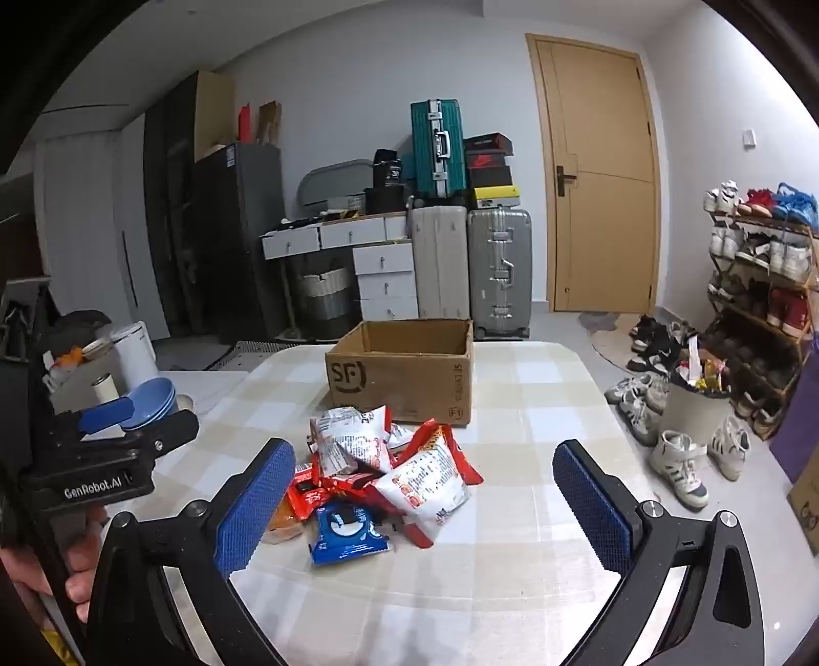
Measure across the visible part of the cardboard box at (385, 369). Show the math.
Actual size ≈ 20.2 cm
Edge pixels: (326, 368), (471, 372)
Size in pixels = √((471 - 326)² + (372 - 368)²) = 145 px
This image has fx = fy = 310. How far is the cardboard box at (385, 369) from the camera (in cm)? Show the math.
Distance = focal length · actual size / size in pixels = 310 · 20.2 / 145 = 43.2 cm
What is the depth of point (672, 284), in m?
2.11
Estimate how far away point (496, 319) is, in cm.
191.0
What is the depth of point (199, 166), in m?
1.62
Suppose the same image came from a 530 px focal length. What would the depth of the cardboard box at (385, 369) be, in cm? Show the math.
Distance = focal length · actual size / size in pixels = 530 · 20.2 / 145 = 73.8 cm
